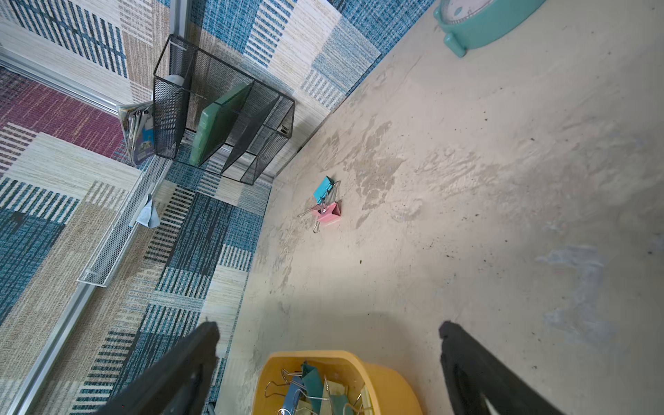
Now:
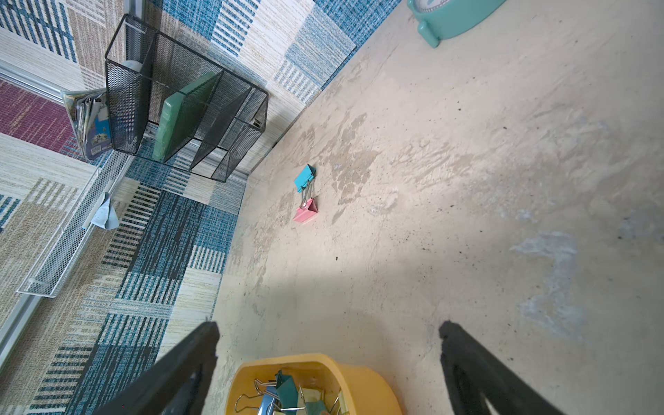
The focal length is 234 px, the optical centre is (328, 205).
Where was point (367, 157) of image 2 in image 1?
[391, 164]
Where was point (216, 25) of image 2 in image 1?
[248, 39]
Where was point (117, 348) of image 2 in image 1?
[156, 335]
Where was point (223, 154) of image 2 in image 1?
[252, 158]
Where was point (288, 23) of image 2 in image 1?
[315, 34]
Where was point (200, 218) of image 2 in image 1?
[229, 218]
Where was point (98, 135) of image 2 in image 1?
[144, 142]
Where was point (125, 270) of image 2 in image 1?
[163, 265]
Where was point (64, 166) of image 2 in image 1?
[114, 170]
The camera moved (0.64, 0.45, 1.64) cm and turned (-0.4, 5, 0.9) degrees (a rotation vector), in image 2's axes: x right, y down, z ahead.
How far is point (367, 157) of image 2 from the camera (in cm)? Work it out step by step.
In image 1: (391, 164)
Lens distortion: small
Without the rotation = (391, 164) rotated by (0.4, -5, -0.9) degrees = (369, 162)
Disparity in y = 162 − 157 = 5 px, too small to triangulate
Depth by eye ≈ 33.7 cm
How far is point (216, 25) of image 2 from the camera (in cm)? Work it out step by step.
In image 1: (248, 39)
Lens distortion: small, but non-square pixels can throw off triangulation
Depth by eye ≈ 50.3 cm
